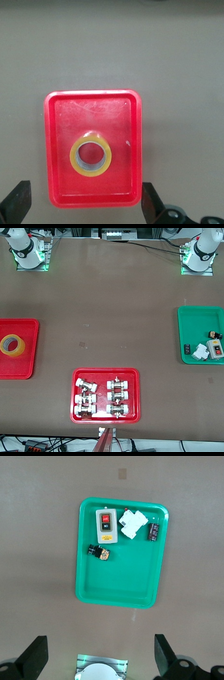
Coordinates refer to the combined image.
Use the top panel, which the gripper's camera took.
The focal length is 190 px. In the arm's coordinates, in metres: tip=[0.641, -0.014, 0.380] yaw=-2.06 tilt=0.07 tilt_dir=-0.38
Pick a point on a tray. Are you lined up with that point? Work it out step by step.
Tray: at (59, 190)
Where the gripper would land: (96, 132)
Offset right in the image ≈ -0.112 m
Offset up in the image ≈ -0.172 m
Image right, in the arm's axes = (cos(yaw), sin(yaw)) = (cos(-2.06), sin(-2.06)) = (-0.470, -0.883)
Image up, in the arm's axes = (-sin(yaw), cos(yaw)) = (0.883, -0.470)
Move = offset right * image right + offset up * image up = -0.112 * (-0.470, -0.883) + (-0.172) * (0.883, -0.470) = (-0.099, 0.180) m
Target = tip + move = (0.641, -0.014) + (-0.099, 0.180) = (0.542, 0.166) m
Length of the move = sqrt((-0.099)^2 + 0.180^2) = 0.205 m
Lined up (within 0.02 m)? 0.205 >= 0.02, so no
